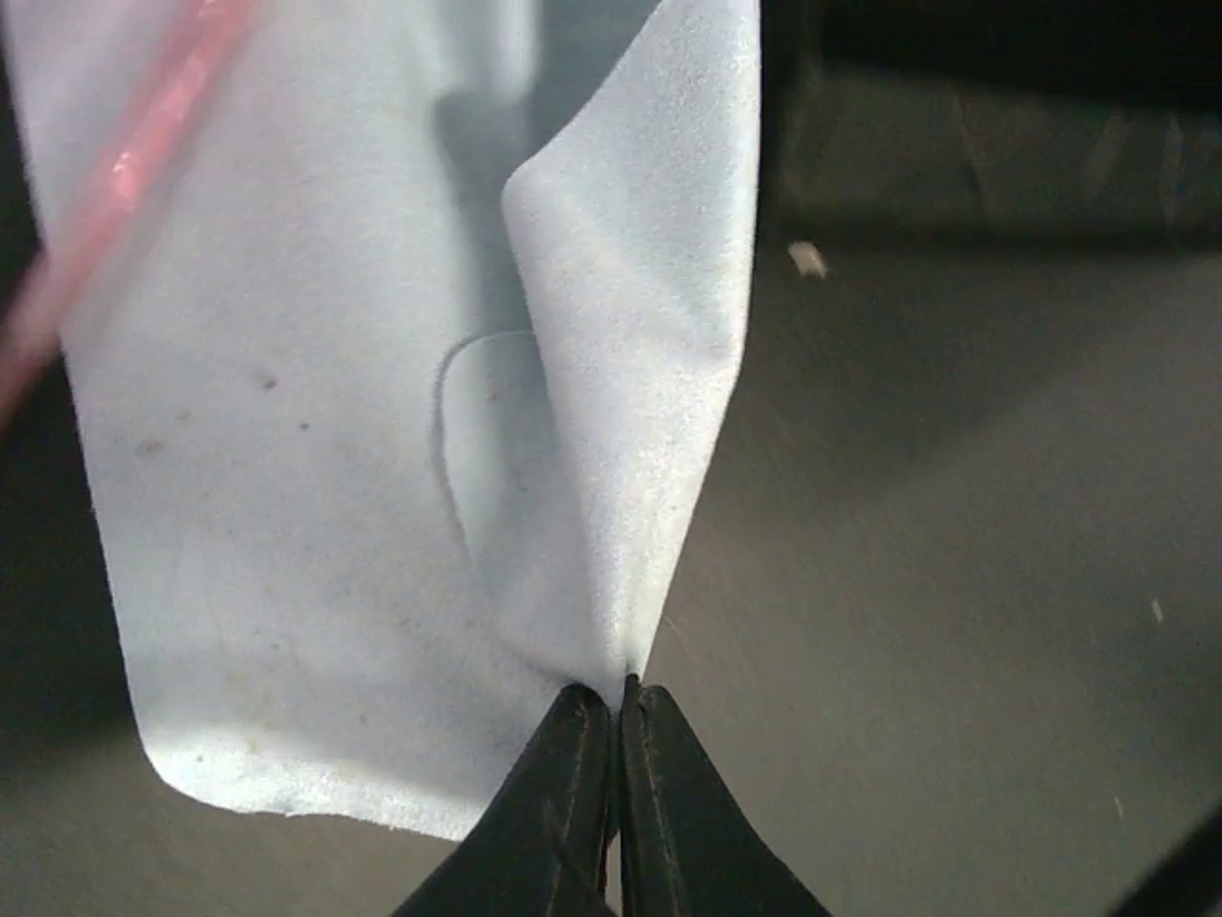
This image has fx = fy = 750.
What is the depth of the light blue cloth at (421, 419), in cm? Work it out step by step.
True size: about 8.2 cm
Edges: (79, 419), (722, 419)
Size in pixels = 722 - 79 = 643 px
Distance from the camera = focal length * true size / size in pixels = 750 * 8.2 / 643 = 9.6 cm
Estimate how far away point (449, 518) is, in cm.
10.5
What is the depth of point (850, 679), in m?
0.160
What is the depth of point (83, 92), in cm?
8.4
